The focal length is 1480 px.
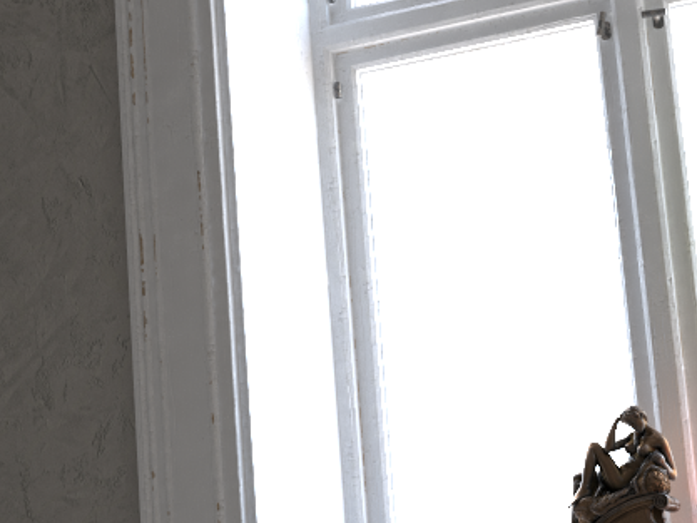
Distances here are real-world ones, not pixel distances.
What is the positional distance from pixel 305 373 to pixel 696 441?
30.0 inches

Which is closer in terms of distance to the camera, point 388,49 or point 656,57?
point 656,57

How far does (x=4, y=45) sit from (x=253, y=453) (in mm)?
984

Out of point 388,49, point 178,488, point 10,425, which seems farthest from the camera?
point 388,49

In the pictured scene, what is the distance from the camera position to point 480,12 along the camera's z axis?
10.0ft

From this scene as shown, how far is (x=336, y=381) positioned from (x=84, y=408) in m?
0.50

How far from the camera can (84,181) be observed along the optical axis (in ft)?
9.55

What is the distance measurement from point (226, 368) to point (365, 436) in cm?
43

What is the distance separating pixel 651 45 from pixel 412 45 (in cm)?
51

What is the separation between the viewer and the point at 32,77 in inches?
119

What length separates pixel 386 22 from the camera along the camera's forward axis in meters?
3.14

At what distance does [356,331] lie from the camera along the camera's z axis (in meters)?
3.05

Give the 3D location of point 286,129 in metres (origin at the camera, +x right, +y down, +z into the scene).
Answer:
(-0.12, -0.26, 3.01)

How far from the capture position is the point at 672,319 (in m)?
2.75

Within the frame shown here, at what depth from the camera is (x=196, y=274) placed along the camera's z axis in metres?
2.73

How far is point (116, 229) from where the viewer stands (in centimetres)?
286

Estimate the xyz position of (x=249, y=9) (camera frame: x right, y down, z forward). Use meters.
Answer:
(-0.18, -0.48, 2.96)

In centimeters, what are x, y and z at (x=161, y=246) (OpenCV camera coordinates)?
(-33, -2, 278)

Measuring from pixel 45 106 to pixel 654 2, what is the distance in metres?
1.19

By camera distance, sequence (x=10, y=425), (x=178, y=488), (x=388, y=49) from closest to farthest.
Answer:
(x=178, y=488), (x=10, y=425), (x=388, y=49)

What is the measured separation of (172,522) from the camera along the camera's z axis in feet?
8.67

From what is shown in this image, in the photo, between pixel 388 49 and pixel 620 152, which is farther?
pixel 388 49
